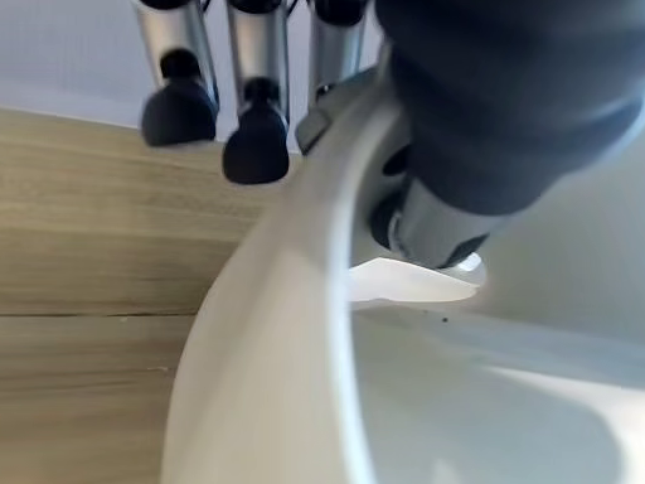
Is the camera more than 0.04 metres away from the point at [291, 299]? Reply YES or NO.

YES

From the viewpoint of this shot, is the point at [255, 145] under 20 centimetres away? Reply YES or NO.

YES

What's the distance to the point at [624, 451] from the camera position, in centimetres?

Roughly 14.0 centimetres

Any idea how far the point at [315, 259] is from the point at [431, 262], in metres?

Roughly 0.041 metres

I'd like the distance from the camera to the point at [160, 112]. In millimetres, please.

Roughly 109 millimetres

